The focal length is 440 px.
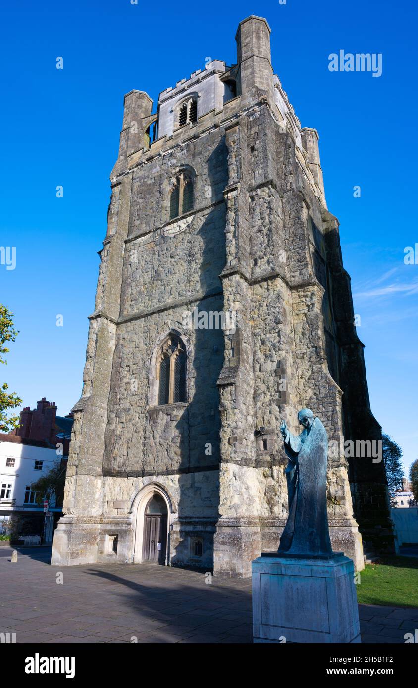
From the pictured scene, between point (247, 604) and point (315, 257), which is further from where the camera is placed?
point (315, 257)

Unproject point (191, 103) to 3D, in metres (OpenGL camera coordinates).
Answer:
(-0.86, 11.78, -21.67)

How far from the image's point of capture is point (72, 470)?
48.9 feet

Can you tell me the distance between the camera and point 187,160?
18.8 metres

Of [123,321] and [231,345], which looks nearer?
[231,345]

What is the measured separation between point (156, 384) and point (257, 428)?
15.4ft

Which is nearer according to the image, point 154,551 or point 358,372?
point 154,551

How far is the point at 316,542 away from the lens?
5.06 m

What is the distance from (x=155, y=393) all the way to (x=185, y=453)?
2.83 m

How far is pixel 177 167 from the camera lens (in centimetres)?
1914

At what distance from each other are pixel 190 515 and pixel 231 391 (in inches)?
164

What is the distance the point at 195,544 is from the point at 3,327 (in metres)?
10.9

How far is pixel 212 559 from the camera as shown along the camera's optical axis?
1257 centimetres

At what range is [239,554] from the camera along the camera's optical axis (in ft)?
35.6

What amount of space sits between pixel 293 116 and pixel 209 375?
55.9ft

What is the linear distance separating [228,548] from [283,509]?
1978 millimetres

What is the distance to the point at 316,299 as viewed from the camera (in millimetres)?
14469

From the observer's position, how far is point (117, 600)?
820cm

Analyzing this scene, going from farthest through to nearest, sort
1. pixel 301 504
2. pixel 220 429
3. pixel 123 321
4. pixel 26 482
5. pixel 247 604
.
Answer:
pixel 26 482, pixel 123 321, pixel 220 429, pixel 247 604, pixel 301 504

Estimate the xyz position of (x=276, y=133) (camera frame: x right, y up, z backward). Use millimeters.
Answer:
(2610, 8176, -17203)

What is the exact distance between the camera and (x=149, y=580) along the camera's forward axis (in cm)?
1064

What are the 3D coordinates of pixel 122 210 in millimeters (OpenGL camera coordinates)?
(-3856, 5955, -19734)

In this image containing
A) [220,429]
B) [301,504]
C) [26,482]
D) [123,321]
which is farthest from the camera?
[26,482]
